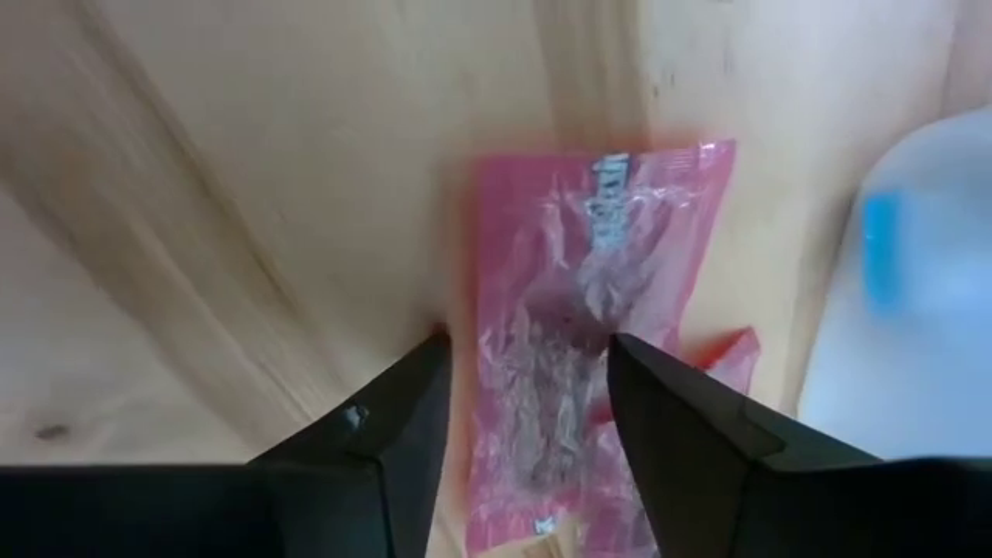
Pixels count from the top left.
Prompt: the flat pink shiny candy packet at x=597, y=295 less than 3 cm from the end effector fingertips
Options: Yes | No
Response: Yes

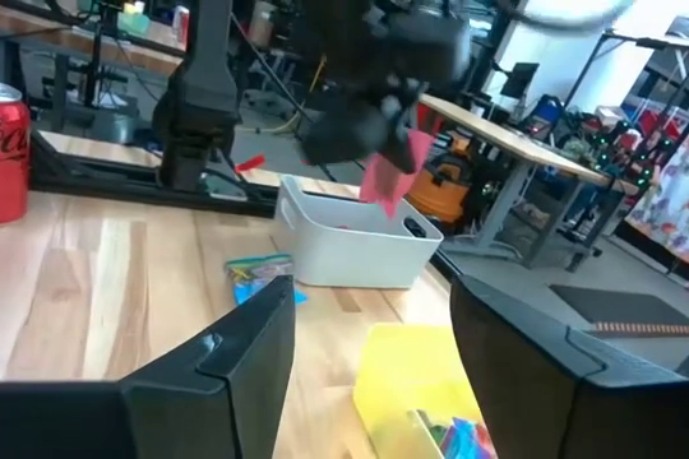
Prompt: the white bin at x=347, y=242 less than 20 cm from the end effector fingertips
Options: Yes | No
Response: No

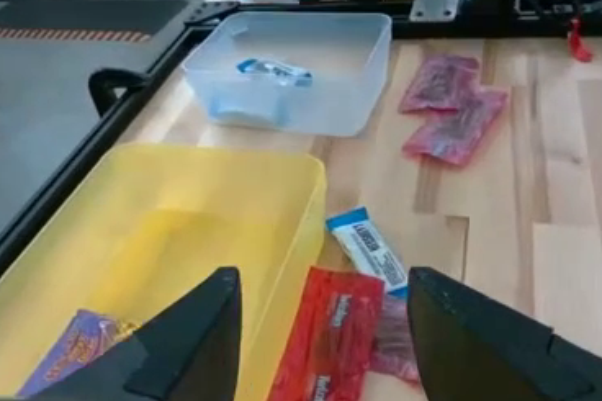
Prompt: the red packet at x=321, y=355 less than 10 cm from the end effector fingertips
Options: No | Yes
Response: No

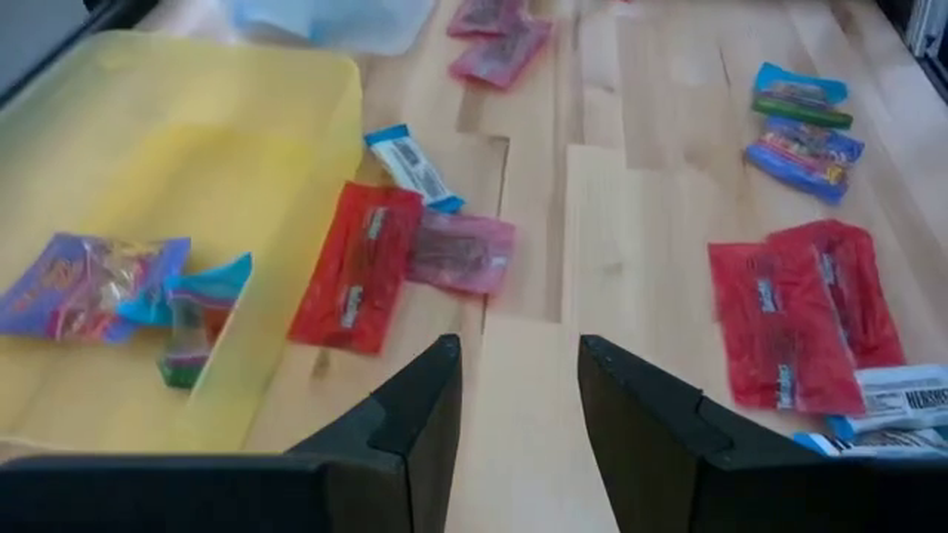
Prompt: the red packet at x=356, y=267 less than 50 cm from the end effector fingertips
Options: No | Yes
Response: Yes

